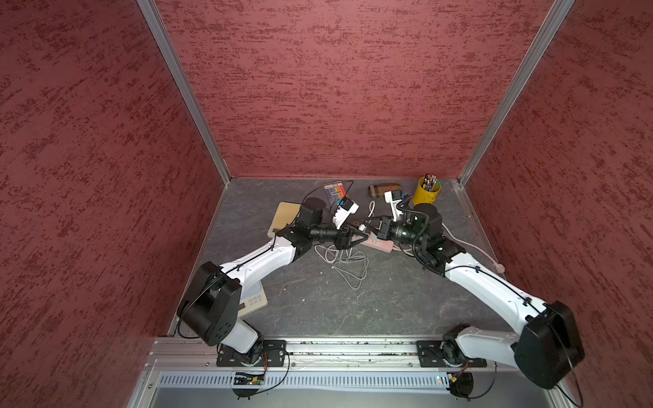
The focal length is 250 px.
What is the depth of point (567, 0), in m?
0.70
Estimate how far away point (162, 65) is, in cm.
80.0
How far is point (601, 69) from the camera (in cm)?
62.3
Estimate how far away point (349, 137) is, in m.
1.06
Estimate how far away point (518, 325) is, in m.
0.44
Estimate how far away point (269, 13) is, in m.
0.73
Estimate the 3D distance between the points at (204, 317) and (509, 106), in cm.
118.3
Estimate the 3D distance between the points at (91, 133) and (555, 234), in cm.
127.8
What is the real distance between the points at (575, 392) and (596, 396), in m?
0.06
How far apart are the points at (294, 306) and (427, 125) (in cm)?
87.7
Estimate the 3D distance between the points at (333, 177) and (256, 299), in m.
0.66
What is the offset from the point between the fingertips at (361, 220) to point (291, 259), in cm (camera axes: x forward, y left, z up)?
-14.0, 19.1, -8.7
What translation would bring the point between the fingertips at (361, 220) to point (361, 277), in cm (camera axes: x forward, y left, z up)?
14.2, -1.3, -22.0
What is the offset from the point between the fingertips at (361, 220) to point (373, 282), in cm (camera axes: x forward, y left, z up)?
14.4, -5.8, -23.8
